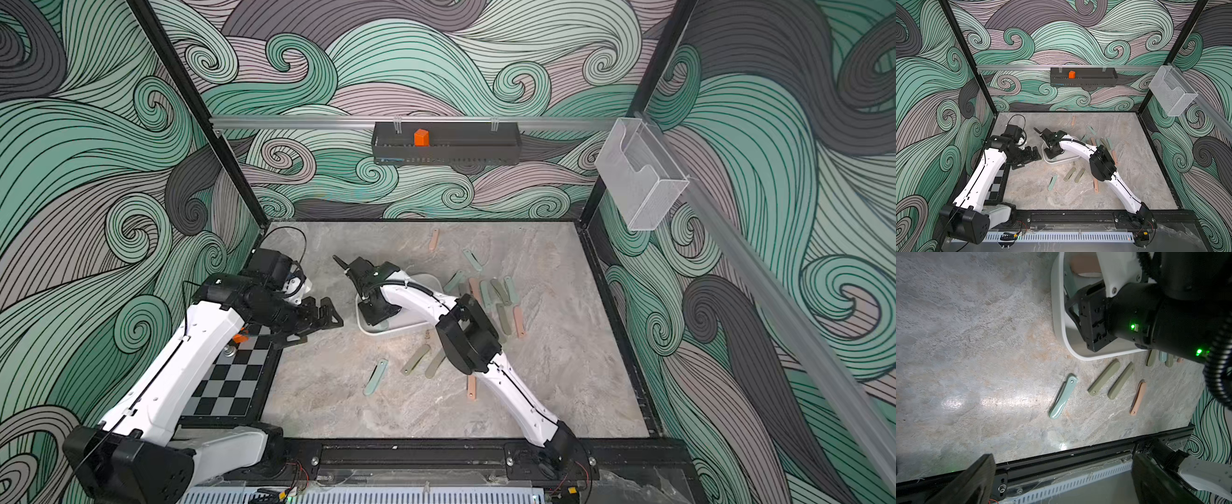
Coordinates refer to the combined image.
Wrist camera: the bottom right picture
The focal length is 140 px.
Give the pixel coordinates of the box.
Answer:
(1059, 317)

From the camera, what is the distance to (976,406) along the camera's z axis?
0.761ft

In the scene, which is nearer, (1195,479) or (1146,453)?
(1195,479)

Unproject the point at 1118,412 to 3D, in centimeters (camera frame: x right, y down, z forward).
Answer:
(15.1, 9.0, 39.6)

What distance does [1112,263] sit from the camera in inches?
5.99

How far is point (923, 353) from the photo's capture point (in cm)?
18.4

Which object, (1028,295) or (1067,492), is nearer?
(1028,295)

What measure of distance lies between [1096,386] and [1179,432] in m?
0.536

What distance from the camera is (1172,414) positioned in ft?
1.777

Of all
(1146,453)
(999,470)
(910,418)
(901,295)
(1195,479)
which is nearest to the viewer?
(901,295)

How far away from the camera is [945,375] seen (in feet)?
0.663

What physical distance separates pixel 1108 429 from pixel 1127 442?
11.6 cm

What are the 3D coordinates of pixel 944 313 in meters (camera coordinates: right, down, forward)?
(-0.157, -0.079, 0.183)

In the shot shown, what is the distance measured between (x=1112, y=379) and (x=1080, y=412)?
109 mm

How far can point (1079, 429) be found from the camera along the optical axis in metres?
0.350

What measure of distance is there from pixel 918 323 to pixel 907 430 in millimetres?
145

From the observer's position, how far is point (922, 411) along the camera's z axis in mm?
201

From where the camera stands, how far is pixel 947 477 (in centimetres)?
24.0
